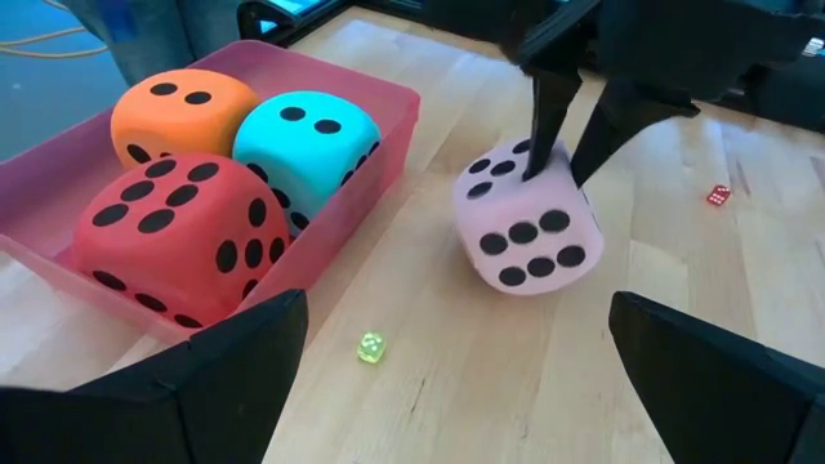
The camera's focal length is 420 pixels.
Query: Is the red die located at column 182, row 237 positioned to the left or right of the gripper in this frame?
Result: left
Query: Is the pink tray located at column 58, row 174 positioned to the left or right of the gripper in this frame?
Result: left
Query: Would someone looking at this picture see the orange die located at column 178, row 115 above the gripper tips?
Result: yes
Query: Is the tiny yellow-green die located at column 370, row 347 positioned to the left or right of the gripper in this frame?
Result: left
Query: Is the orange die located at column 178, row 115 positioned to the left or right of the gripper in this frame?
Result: left
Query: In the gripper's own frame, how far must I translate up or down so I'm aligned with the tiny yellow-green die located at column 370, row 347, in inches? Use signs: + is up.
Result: -3.9
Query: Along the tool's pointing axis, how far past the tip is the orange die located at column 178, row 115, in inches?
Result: 6.8
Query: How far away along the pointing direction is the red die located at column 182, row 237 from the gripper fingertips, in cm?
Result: 8.1
